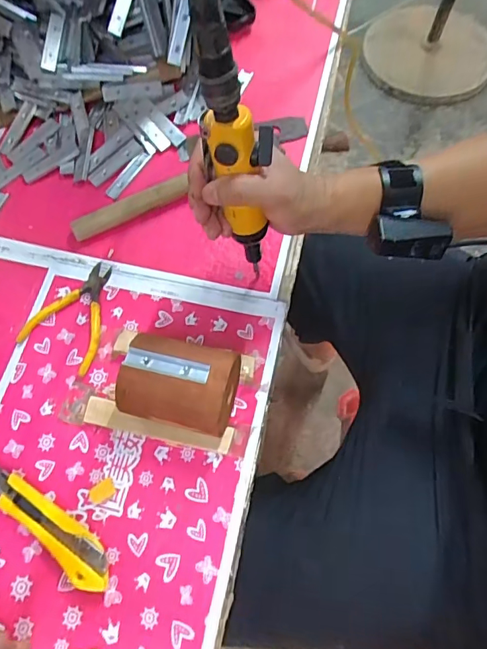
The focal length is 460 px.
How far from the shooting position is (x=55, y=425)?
480mm

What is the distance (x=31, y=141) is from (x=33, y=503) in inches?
17.70

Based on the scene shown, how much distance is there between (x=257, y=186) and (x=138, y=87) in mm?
356

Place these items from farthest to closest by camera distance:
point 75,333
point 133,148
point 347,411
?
point 347,411
point 133,148
point 75,333

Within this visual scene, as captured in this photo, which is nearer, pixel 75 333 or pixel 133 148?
pixel 75 333

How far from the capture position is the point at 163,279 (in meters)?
0.531

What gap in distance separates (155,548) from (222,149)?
356mm

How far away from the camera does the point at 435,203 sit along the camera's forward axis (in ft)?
1.373

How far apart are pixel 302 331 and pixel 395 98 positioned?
1.073 metres

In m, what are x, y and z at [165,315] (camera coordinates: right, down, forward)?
(-0.088, -0.011, 0.517)

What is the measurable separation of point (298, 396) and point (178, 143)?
28.34 inches

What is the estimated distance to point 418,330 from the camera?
1.692ft

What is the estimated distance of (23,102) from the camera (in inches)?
23.99

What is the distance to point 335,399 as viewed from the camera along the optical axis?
3.600ft

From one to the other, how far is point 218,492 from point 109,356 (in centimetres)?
18.1

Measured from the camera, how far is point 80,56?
60.0cm

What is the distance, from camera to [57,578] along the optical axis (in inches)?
16.96

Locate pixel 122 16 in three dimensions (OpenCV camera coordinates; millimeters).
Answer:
(-163, -416, 602)

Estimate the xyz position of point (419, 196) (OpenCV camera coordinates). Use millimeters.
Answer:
(157, -115, 412)

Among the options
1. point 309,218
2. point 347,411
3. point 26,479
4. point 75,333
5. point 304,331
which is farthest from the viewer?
point 347,411

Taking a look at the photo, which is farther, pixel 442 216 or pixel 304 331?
pixel 304 331

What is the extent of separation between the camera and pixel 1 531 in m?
0.447

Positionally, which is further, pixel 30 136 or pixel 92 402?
pixel 30 136
